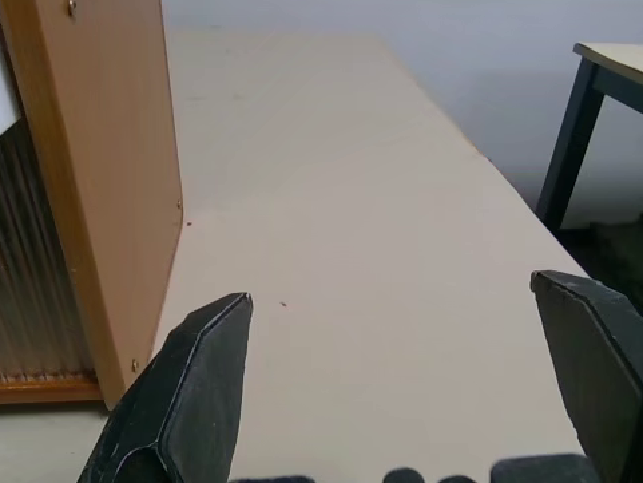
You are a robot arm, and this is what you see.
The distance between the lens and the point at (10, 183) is 13.8 centimetres.
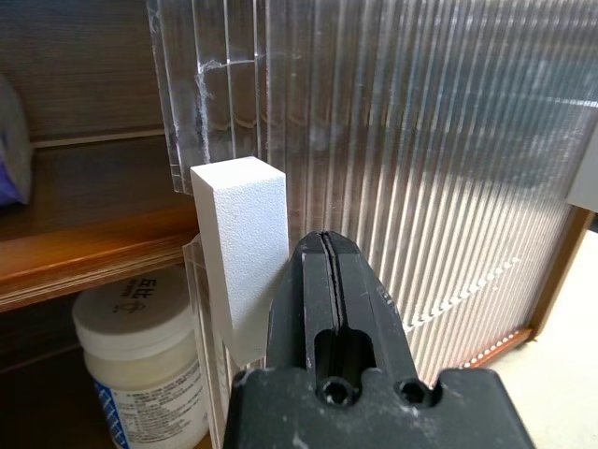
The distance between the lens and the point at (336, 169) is 13.7 centimetres.
